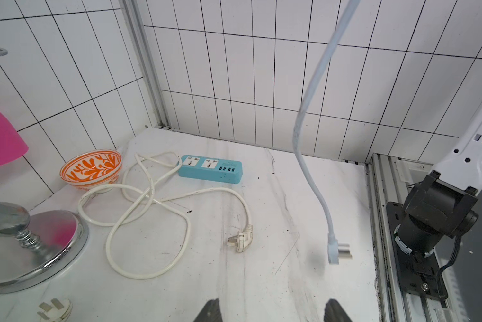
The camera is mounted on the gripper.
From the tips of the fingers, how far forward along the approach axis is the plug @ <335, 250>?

The plug @ <335, 250> is 22.2 centimeters ahead.

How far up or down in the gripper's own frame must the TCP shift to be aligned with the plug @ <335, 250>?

Move 17.0 centimeters down.

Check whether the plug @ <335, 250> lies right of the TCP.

yes

